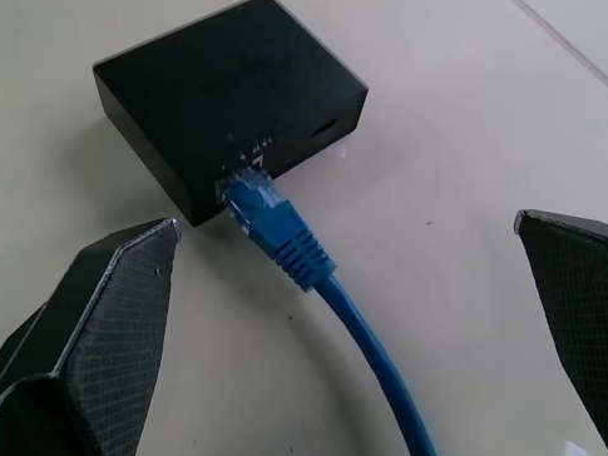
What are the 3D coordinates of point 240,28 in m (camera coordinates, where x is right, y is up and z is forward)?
(-0.020, 0.061, 0.149)

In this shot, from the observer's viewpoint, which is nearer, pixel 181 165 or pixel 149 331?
pixel 149 331

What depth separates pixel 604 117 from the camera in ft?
0.62

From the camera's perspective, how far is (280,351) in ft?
0.41

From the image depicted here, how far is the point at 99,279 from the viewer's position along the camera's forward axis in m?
0.07

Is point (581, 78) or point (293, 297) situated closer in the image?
point (293, 297)

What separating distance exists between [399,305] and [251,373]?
43 mm

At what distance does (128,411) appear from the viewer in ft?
0.24

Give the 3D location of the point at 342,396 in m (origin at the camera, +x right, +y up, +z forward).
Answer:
(0.009, -0.041, 0.121)

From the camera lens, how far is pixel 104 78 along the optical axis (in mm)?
132

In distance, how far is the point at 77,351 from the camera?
0.06m

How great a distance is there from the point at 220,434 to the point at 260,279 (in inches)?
1.53

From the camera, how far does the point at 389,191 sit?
0.15m

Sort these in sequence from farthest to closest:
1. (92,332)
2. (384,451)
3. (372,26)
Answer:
(372,26) > (384,451) > (92,332)

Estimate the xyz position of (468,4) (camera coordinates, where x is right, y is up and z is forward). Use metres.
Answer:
(0.071, 0.097, 0.212)

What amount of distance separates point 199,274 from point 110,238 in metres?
0.05

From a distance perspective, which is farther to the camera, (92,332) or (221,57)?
(221,57)

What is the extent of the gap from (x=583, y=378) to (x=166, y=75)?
12.1cm

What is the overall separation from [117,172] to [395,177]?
0.08 metres

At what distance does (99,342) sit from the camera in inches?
2.58

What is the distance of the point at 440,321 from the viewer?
13.2 cm

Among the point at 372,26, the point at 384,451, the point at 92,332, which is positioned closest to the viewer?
the point at 92,332

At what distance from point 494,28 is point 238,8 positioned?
0.375 feet
